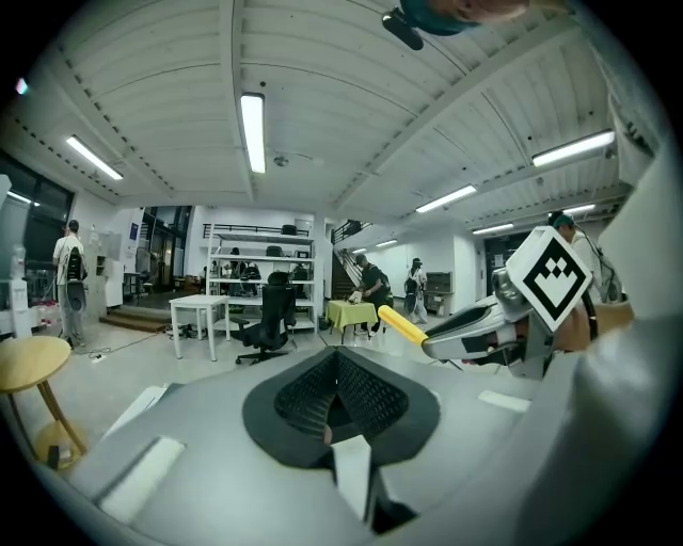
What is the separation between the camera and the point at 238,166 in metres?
2.204

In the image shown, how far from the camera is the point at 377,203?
3.650m

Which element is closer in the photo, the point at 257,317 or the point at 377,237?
the point at 257,317

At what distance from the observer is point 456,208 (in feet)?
11.077

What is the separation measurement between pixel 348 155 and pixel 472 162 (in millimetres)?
1986

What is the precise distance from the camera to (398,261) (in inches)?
229.23

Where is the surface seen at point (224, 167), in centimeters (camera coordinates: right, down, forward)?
(-194.1, -176.7, 216.5)

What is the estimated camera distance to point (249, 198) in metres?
3.163

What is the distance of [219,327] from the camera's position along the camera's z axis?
2.379 metres

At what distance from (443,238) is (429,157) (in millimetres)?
3084

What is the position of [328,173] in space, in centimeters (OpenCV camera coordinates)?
(-15.8, -171.4, 259.4)

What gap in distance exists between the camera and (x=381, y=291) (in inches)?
112.76

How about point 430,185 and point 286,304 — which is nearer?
point 286,304

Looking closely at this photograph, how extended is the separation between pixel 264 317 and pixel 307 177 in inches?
98.66

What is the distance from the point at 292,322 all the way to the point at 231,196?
306.5 cm

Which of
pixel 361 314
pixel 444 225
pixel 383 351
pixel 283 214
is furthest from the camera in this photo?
pixel 283 214

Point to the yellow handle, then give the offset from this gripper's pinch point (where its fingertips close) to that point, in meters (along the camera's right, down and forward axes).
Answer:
(401, 324), offset (0.077, 0.019, 0.088)

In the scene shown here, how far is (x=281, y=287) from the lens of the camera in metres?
1.608
